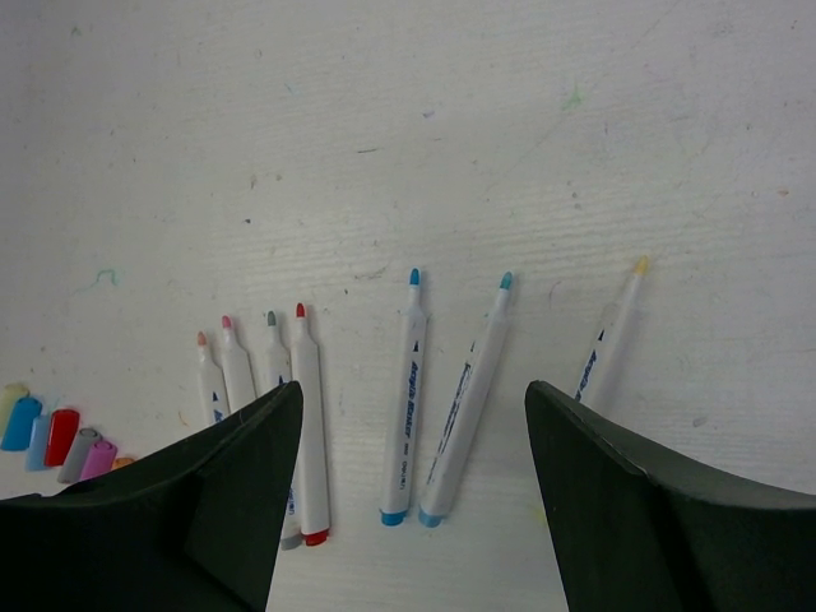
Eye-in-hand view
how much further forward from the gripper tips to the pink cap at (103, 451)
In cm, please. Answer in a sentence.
The remaining forward travel before the fingers are even with the pink cap at (103, 451) is 3.4 cm.
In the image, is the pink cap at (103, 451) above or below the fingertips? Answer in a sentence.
The pink cap at (103, 451) appears below the fingertips in the image.
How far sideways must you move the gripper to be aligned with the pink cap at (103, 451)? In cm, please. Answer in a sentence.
The left/right gap between the gripper fingers and the pink cap at (103, 451) measures 17.2 cm left.
